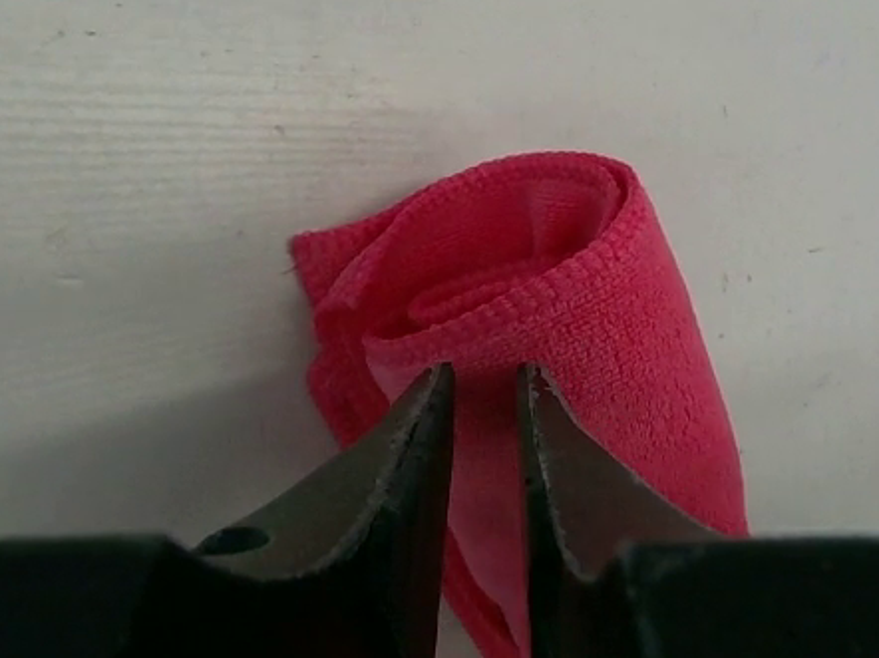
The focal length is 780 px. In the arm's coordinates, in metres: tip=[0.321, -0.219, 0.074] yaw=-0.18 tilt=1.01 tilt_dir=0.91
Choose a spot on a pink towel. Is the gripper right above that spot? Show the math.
Pink towel: pixel (527, 299)
Going straight down, the gripper lands at: (487, 374)
Error right in the picture ≈ 0.004 m
Error up in the picture ≈ 0.015 m
Picture right, in the arm's axes = (cos(yaw), sin(yaw)) = (cos(-0.18), sin(-0.18)) = (0.984, -0.179)
Picture up, in the arm's axes = (-sin(yaw), cos(yaw)) = (0.179, 0.984)
Move = error right × picture right + error up × picture up = 0.004 × (0.984, -0.179) + 0.015 × (0.179, 0.984) = (0.007, 0.014) m
New position = tip + move = (0.321, -0.219) + (0.007, 0.014) = (0.328, -0.205) m
Length of the move = √(0.007² + 0.014²) = 0.016 m
Lined up (within 0.02 m)? 0.016 < 0.02, so yes
